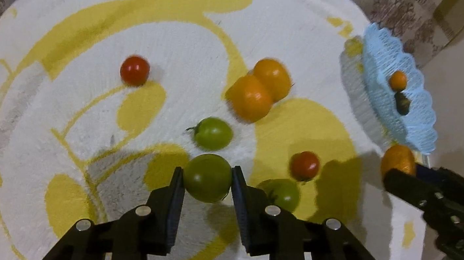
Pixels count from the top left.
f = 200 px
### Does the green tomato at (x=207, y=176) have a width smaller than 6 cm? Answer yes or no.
yes

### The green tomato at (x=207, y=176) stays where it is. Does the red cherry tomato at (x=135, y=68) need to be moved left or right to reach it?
right

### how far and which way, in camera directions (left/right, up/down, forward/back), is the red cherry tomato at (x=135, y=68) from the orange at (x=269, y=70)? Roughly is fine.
12 cm left, 0 cm up, 1 cm back

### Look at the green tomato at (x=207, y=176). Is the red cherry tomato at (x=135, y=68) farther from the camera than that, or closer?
farther

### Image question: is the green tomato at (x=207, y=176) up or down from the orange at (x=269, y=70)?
down

